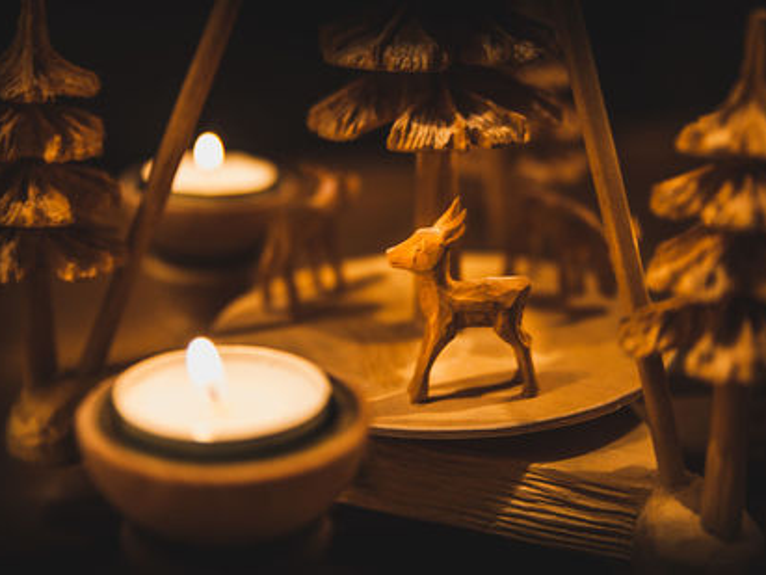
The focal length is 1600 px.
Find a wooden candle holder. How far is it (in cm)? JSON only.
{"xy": [222, 481], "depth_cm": 26.7}
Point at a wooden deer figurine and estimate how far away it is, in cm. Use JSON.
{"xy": [460, 300], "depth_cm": 33.7}
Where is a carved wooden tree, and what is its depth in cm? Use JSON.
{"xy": [737, 263], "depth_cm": 29.0}
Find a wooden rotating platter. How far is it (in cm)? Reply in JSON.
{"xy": [462, 369], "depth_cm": 36.1}
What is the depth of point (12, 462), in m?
0.358
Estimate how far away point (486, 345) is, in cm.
37.5
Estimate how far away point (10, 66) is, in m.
0.330
